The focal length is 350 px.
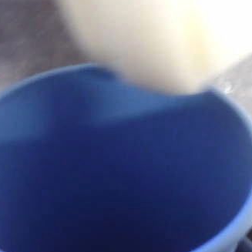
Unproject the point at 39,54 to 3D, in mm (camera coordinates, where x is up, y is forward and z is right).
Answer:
(34, 167, -42)

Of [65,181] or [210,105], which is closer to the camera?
[210,105]

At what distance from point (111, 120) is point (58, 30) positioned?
0.233ft

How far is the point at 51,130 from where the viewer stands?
11.3cm

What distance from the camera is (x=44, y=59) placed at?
170mm

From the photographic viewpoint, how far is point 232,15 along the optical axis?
123 mm

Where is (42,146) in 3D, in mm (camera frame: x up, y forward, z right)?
(-7, 113, -27)

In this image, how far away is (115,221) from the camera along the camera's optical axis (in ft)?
0.477

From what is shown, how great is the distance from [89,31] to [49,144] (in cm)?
4.4

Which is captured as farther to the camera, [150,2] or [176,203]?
[176,203]

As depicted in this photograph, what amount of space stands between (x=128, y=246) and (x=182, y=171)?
3.4cm

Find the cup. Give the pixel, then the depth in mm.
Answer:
(103,194), 137 mm

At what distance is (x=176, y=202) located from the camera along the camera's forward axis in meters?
0.128

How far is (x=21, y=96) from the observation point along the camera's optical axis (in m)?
0.101

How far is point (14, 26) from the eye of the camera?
153 mm

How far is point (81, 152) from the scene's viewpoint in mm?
124

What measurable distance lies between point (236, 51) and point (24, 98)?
3.22 inches

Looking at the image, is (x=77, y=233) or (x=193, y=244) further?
(x=193, y=244)
